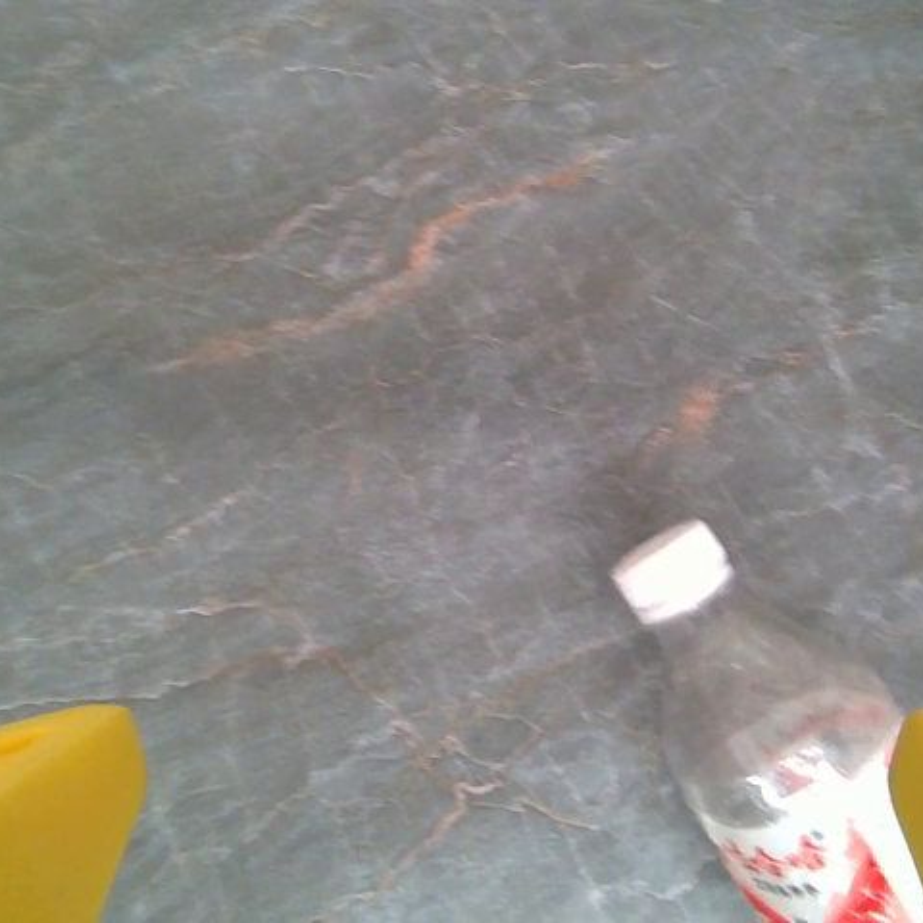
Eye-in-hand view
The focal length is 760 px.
**Operator here: in the gripper camera, should I jog up or down to aim at the red-labelled bottle at 775,772?**
Down.

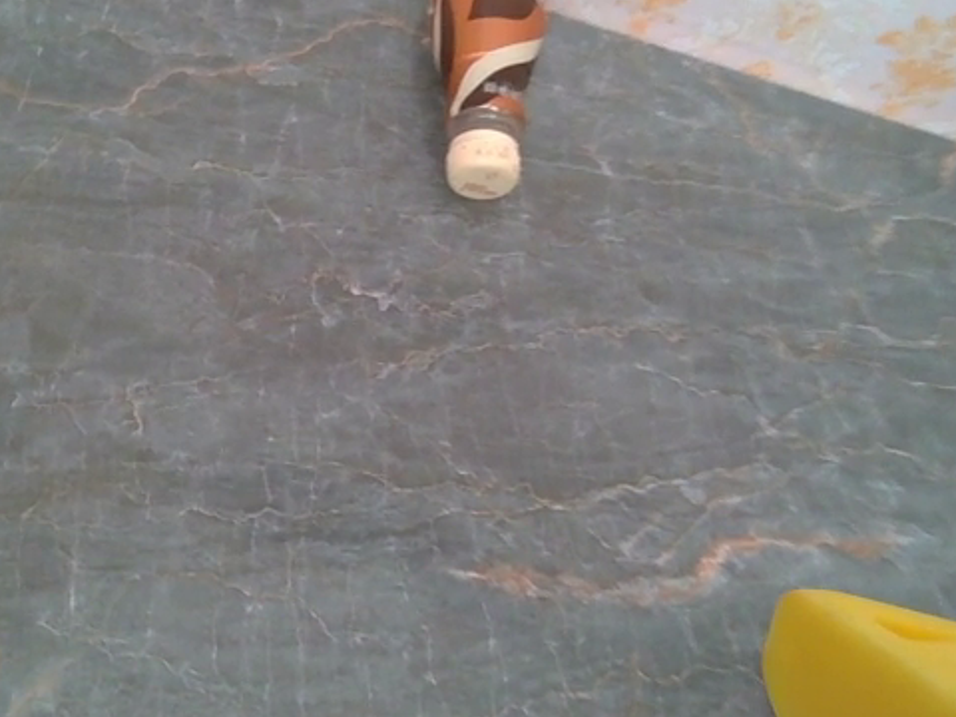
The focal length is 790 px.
**Operator here: in the gripper camera, should I jog up or down to aim at the brown bottle at 490,28?**
Up.

